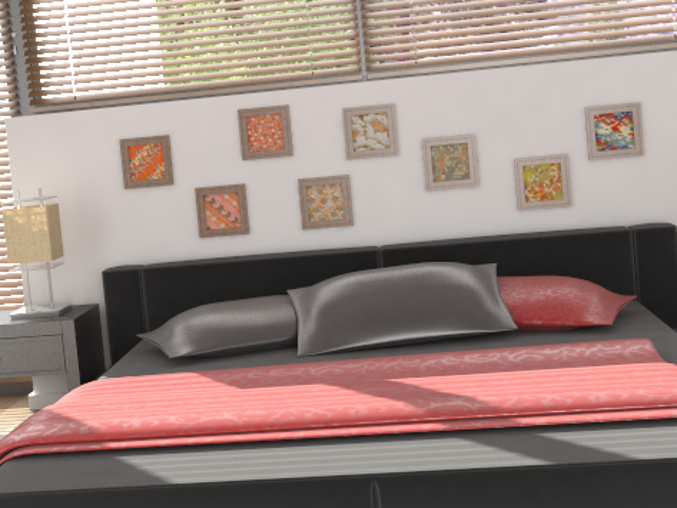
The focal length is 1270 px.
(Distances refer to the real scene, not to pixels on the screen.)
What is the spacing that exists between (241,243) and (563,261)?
123 cm

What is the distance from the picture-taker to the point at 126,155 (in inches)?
197

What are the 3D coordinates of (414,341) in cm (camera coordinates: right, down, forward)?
(24, 28, 417)

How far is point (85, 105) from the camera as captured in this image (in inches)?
207

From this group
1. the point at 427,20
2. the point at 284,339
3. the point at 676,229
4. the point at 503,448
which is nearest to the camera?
the point at 503,448

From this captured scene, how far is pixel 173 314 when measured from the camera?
4.88m

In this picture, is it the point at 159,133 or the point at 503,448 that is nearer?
the point at 503,448

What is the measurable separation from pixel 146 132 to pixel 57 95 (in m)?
0.59

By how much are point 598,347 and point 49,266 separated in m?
2.18

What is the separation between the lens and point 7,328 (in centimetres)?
466

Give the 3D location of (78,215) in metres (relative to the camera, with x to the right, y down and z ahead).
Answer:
(-1.05, -0.16, 5.05)

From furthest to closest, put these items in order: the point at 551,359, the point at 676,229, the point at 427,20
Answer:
the point at 427,20 → the point at 676,229 → the point at 551,359

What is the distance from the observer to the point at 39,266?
15.9ft

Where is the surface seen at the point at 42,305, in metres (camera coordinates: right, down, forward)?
(-1.18, 0.21, 4.96)

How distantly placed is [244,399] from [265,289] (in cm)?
153

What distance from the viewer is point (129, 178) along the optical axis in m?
5.01

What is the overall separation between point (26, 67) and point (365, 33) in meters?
1.45

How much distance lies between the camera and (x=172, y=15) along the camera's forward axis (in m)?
5.27

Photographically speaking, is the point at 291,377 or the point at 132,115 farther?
the point at 132,115

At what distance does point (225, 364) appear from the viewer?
4.14m

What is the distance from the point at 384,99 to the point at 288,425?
212 cm

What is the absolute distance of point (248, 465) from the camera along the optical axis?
9.49ft

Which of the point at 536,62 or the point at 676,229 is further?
the point at 536,62
